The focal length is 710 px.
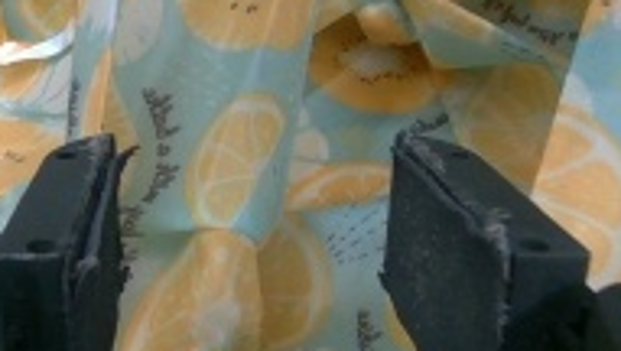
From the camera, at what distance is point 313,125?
0.228 m

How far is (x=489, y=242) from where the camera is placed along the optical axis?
0.263ft

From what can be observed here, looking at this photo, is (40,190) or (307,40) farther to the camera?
(307,40)

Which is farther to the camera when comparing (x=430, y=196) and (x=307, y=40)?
(x=307, y=40)

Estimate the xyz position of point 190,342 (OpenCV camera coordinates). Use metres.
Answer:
(-0.022, 0.030, 0.128)

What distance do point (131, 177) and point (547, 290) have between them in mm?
93

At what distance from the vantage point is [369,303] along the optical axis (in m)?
0.177

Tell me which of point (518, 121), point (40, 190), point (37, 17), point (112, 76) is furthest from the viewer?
point (518, 121)

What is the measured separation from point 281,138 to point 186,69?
0.026 meters

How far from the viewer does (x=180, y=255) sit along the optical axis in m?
0.143

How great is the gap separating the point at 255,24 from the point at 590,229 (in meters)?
0.078

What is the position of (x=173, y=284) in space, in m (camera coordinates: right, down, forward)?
(-0.028, 0.022, 0.140)

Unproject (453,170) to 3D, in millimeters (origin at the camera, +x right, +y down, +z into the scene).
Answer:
(18, -1, 96)

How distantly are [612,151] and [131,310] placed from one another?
106mm

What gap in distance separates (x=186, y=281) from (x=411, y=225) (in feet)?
0.183

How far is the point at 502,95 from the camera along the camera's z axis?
0.231 m

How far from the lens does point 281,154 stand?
155 mm

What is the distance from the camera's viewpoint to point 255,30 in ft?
0.510

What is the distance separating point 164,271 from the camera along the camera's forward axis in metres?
0.143

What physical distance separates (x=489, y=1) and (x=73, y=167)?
0.166 m

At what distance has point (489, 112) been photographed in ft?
0.764

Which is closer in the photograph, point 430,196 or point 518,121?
point 430,196

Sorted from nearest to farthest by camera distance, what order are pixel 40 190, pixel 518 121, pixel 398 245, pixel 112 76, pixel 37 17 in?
pixel 40 190
pixel 398 245
pixel 112 76
pixel 37 17
pixel 518 121
